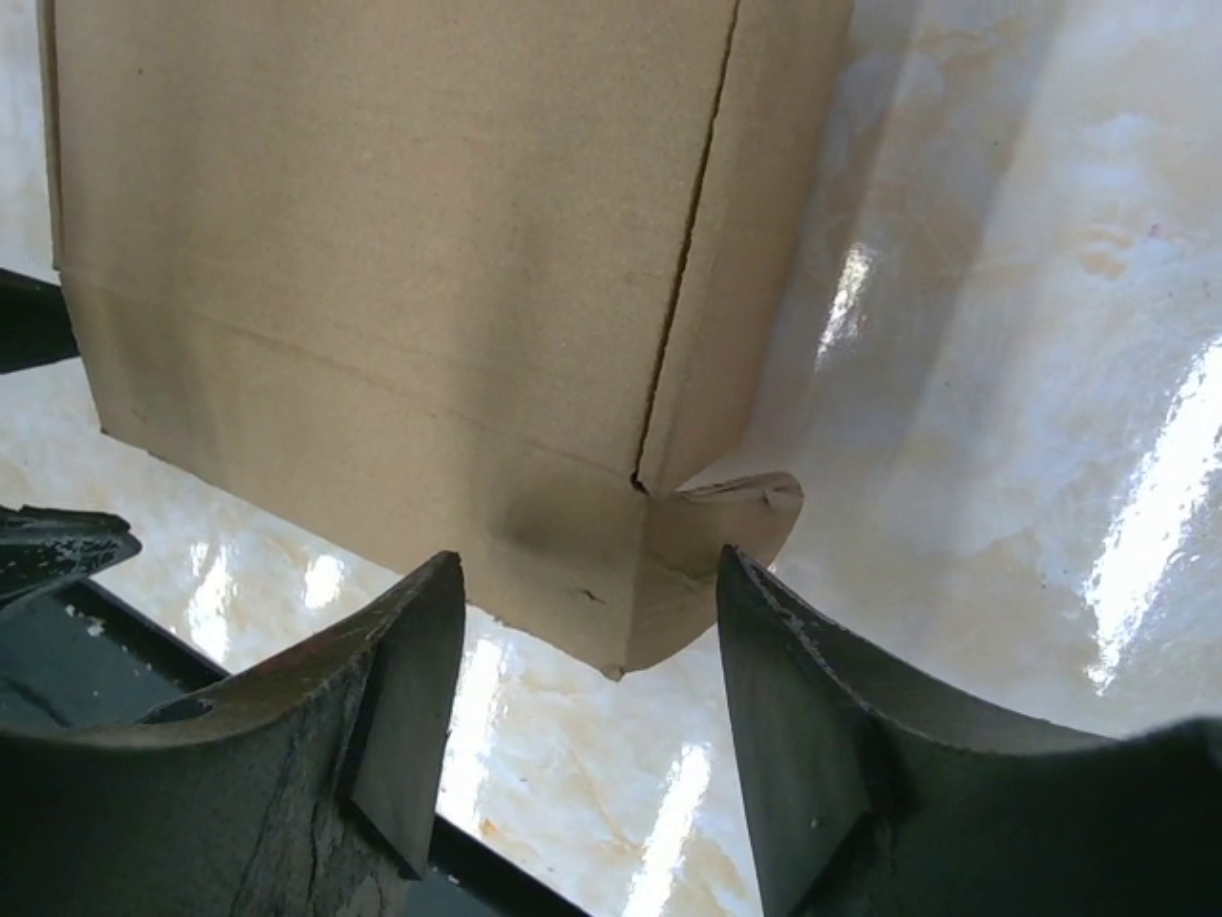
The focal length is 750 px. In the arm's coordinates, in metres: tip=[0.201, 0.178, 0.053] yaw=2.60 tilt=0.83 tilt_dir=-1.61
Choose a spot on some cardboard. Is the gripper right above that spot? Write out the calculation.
Cardboard: at (426, 272)
Going straight down, the gripper lands at: (592, 566)
Error right in the picture ≈ -0.030 m
Error up in the picture ≈ 0.057 m
Picture right, in the arm's axes = (cos(yaw), sin(yaw)) = (cos(2.60), sin(2.60)) = (-0.857, 0.516)
Picture up, in the arm's axes = (-sin(yaw), cos(yaw)) = (-0.516, -0.857)
Move = error right · picture right + error up · picture up = -0.030 · (-0.857, 0.516) + 0.057 · (-0.516, -0.857) = (-0.004, -0.064) m
Goal = tip + move = (0.201, 0.178) + (-0.004, -0.064) = (0.197, 0.114) m
Length of the move = √((-0.004)² + (-0.064)²) = 0.064 m
Lined up (within 0.02 m)? 0.064 ≥ 0.02, so no
